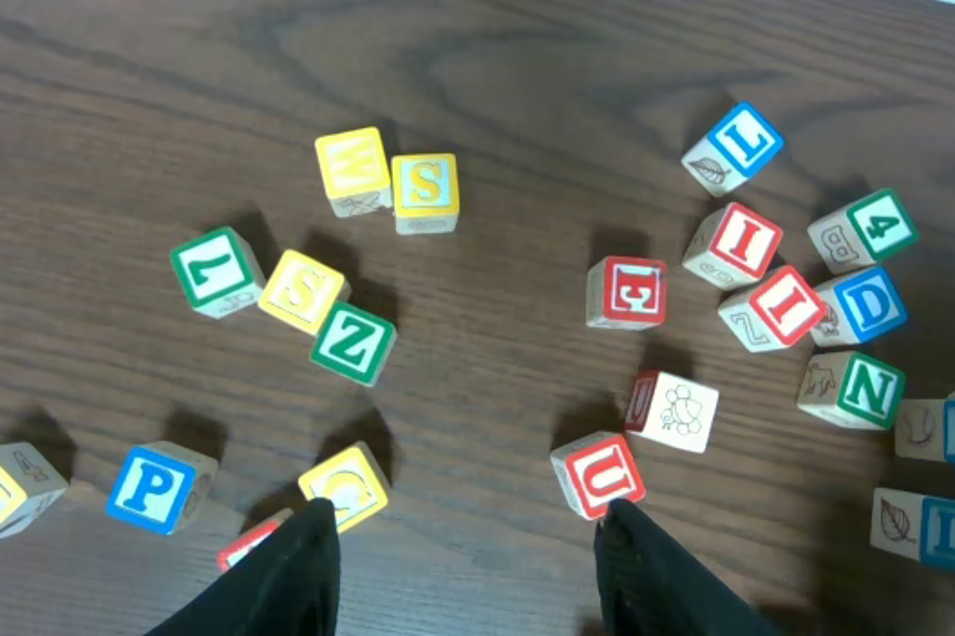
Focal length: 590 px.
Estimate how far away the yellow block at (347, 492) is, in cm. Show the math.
Actual span ≈ 3.1 cm
Endpoints: (329, 459), (364, 520)
Apparent span = √((364 - 329)² + (520 - 459)²) = 70 px
Distance from the camera = focal length × actual span / apparent span = 590 × 3.1 / 70 = 26.1 cm
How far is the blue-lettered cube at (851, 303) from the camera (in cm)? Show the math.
Actual span ≈ 3.2 cm
Endpoints: (843, 278), (864, 341)
Apparent span = √((864 - 843)² + (341 - 278)²) = 66 px
Distance from the camera = focal length × actual span / apparent span = 590 × 3.2 / 66 = 28.6 cm
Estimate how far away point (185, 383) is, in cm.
28.3
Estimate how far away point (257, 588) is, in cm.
6.5
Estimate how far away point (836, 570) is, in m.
0.296
